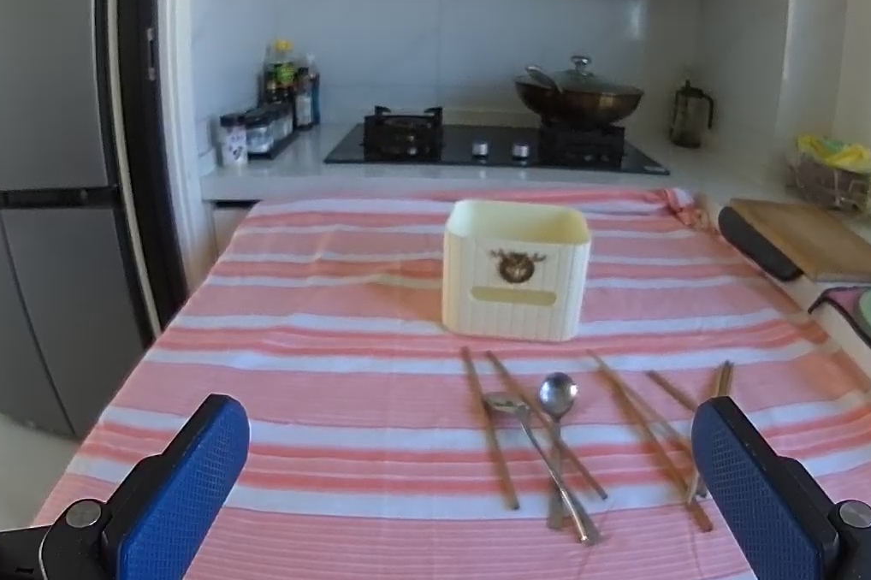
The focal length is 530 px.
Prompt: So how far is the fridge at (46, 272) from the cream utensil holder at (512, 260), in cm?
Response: 114.1 cm

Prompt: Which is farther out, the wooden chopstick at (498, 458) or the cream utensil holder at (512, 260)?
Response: the cream utensil holder

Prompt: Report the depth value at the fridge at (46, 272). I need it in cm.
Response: 97.7 cm

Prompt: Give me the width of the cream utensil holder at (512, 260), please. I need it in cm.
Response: 15.6 cm

